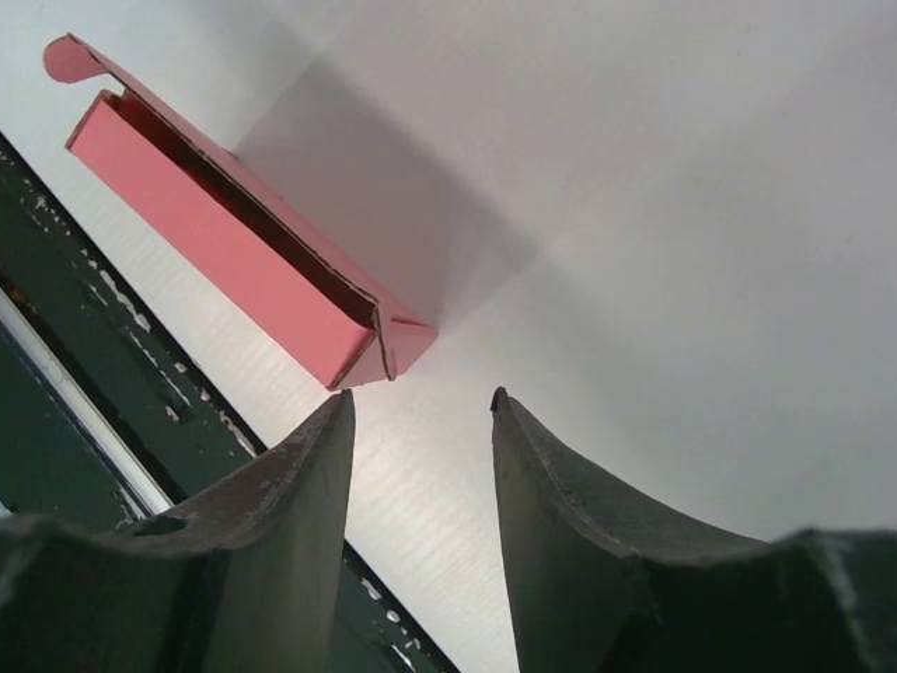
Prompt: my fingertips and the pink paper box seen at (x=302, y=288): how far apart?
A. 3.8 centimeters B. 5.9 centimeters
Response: B.

